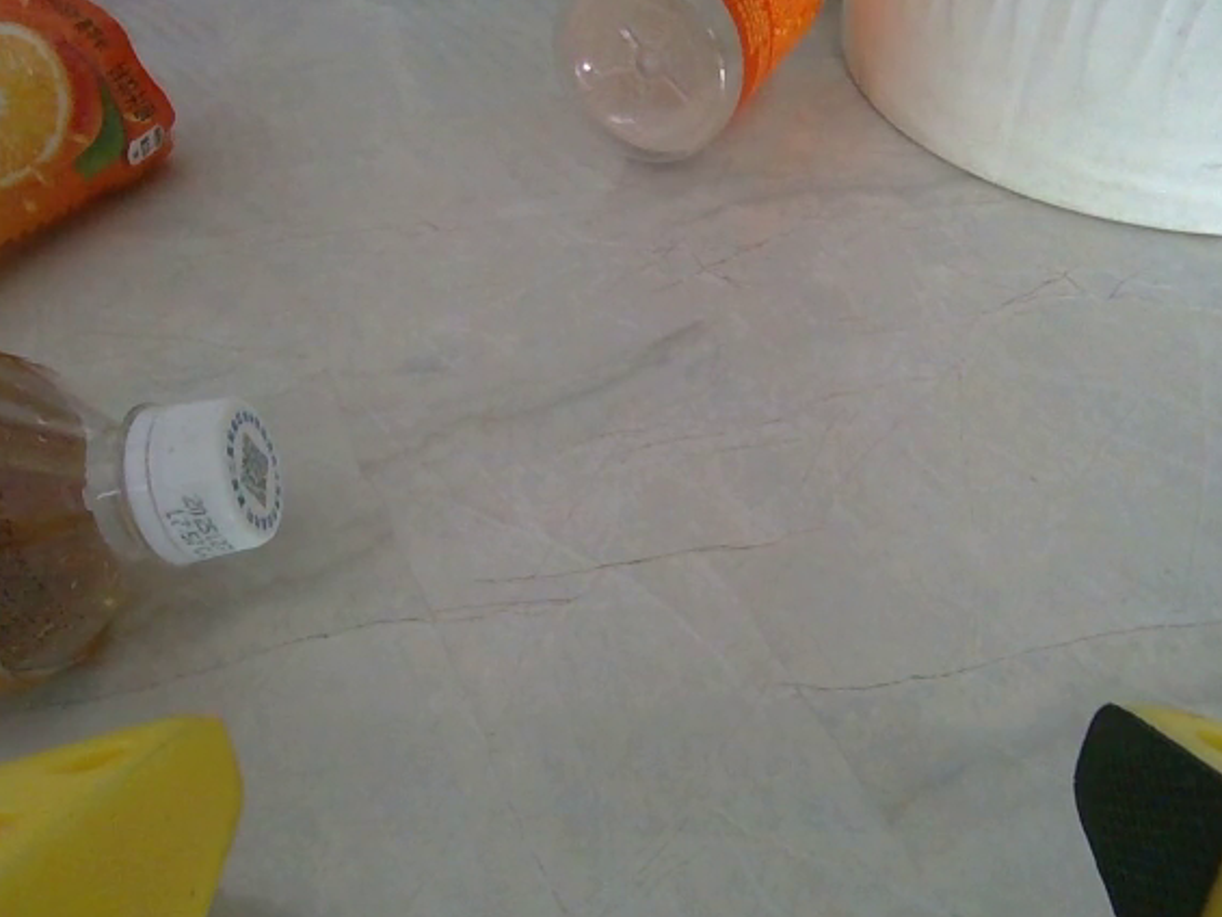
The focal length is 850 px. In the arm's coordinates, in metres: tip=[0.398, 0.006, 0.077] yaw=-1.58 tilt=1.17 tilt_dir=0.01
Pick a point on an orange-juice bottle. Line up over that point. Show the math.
Orange-juice bottle: pixel (695, 9)
Spot straight below the gripper: (678, 898)
Error right in the image ≈ 0.012 m
Error up in the image ≈ 0.202 m
Image right, in the arm's axes = (cos(yaw), sin(yaw)) = (cos(-1.58), sin(-1.58)) = (-0.009, -1.000)
Image up, in the arm's axes = (-sin(yaw), cos(yaw)) = (1.000, -0.009)
Move = error right · image right + error up · image up = 0.012 · (-0.009, -1.000) + 0.202 · (1.000, -0.009) = (0.202, -0.014) m
Target = tip + move = (0.398, 0.006) + (0.202, -0.014) = (0.600, -0.008) m
Length of the move = √(0.202² + (-0.014)²) = 0.202 m
Lined up before moving (within 0.02 m)? 0.202 ≥ 0.02, so no
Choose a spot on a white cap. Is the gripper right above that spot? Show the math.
White cap: pixel (202, 466)
Spot straight below the gripper: (678, 898)
Error right in the image ≈ -0.082 m
Error up in the image ≈ 0.060 m
Image right, in the arm's axes = (cos(yaw), sin(yaw)) = (cos(-1.58), sin(-1.58)) = (-0.009, -1.000)
Image up, in the arm's axes = (-sin(yaw), cos(yaw)) = (1.000, -0.009)
Move = error right · image right + error up · image up = -0.082 · (-0.009, -1.000) + 0.060 · (1.000, -0.009) = (0.061, 0.081) m
Target = tip + move = (0.398, 0.006) + (0.061, 0.081) = (0.459, 0.087) m
Length of the move = √(0.061² + 0.081²) = 0.101 m
Lined up (within 0.02 m)? 0.101 ≥ 0.02, so no
